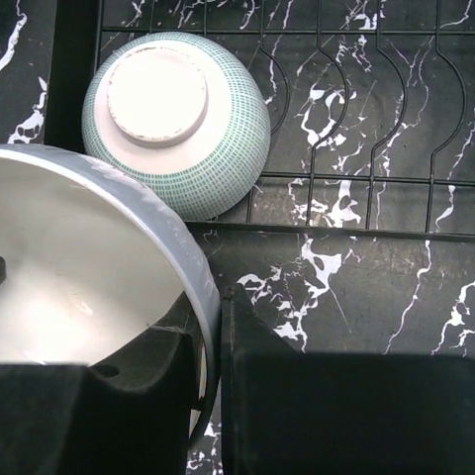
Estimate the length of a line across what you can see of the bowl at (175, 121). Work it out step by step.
Actual size: about 10.1 cm
Edges: (102, 64), (259, 171)
Size in pixels = sqrt((259 - 102)^2 + (171 - 64)^2) = 190 px
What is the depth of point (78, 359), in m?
0.163
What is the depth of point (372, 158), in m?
0.278
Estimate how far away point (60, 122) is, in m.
0.240
